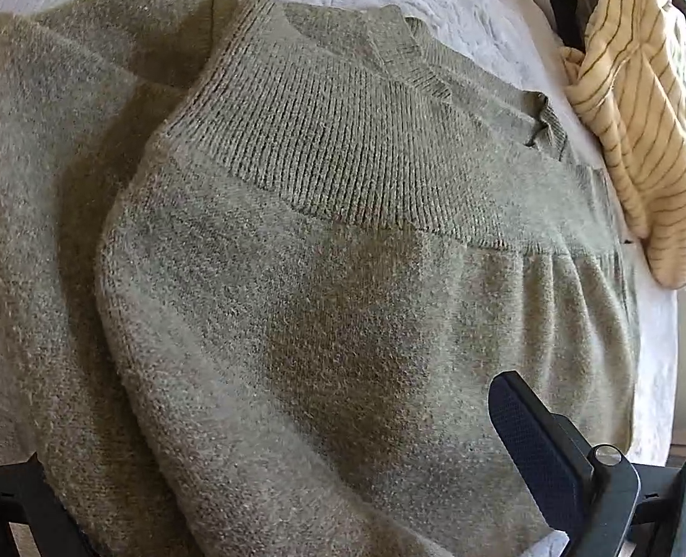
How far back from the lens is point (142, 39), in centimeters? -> About 9.9 centimeters.
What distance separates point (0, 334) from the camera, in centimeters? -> About 7.1 centimeters.
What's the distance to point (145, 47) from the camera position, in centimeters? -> About 10.1 centimeters.
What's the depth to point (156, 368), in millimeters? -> About 84 millimeters.
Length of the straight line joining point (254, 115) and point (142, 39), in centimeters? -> About 5.1 centimeters.
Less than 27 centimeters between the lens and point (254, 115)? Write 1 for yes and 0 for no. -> 1
